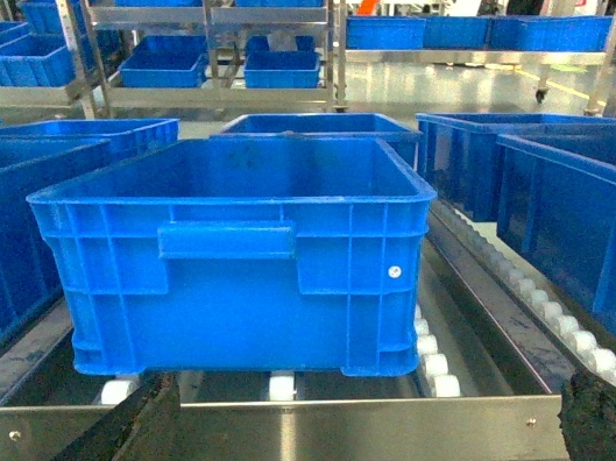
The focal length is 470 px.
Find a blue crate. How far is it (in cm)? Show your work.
Pixel: (263, 239)
Edges: (54, 253), (418, 256)
Apparent size = sqrt((418 - 54)^2 + (256 - 253)^2) = 364 px
Actual size: about 29.4 cm
Depth = focal length * actual size / apparent size = 470 * 29.4 / 364 = 38.0 cm
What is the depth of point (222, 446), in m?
0.38
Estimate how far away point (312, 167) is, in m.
0.76
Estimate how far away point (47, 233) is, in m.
0.37
